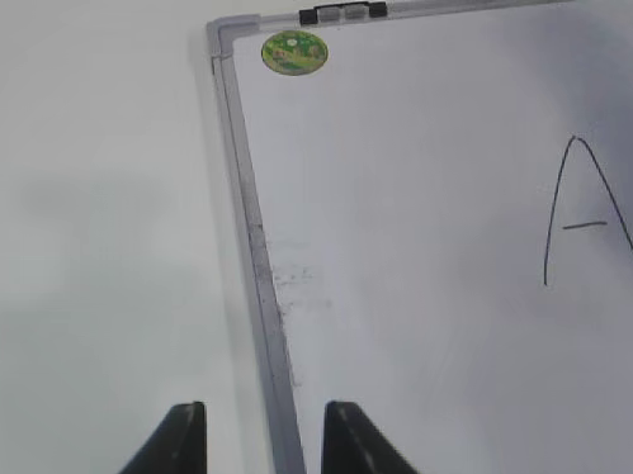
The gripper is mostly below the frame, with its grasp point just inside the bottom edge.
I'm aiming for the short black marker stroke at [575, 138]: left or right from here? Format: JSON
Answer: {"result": "right"}
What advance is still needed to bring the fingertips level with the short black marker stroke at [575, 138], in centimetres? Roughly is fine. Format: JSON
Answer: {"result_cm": 37}
